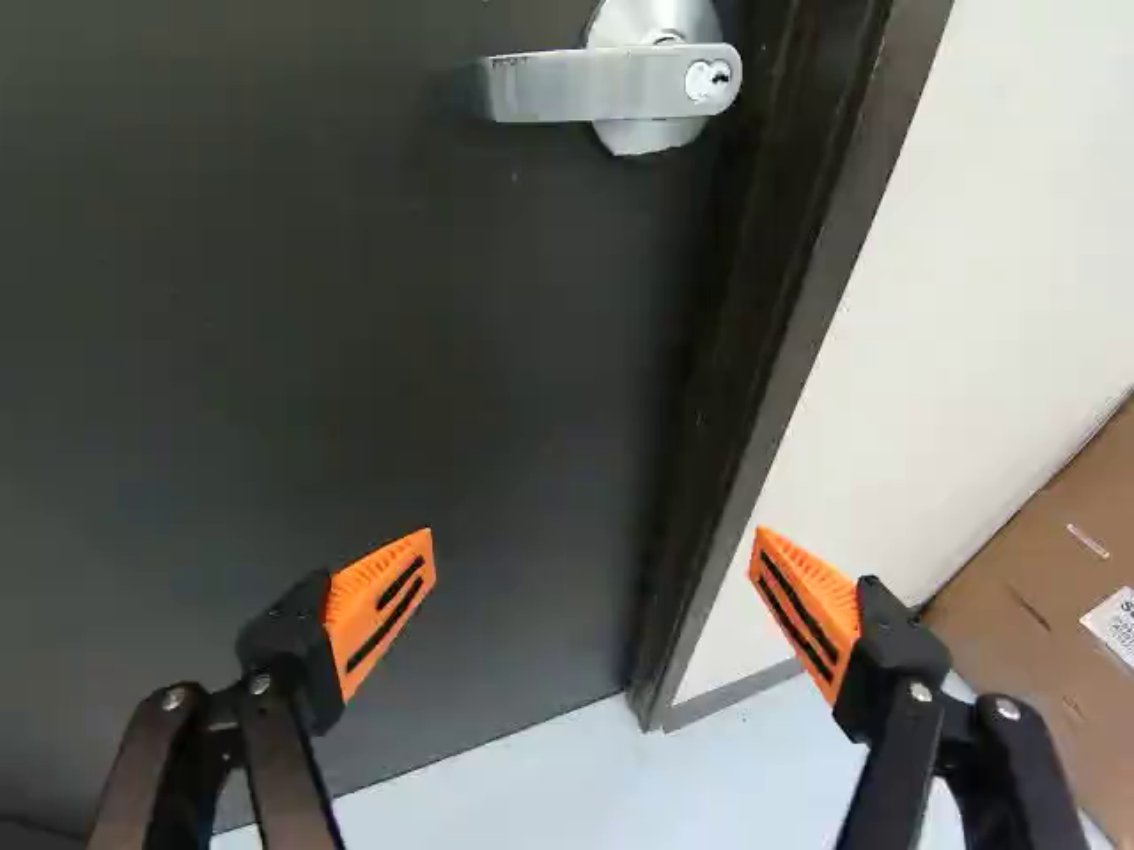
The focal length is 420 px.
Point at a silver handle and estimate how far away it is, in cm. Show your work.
Location: (651, 80)
Edges: (478, 88), (740, 78)
Size in pixels = sqrt((740 - 478)^2 + (88 - 78)^2) = 262 px
True size ≈ 11.9 cm
Distance from the camera = focal length * true size / size in pixels = 420 * 11.9 / 262 = 19.1 cm
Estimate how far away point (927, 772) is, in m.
0.086
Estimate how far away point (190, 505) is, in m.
0.304
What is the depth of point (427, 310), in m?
0.275
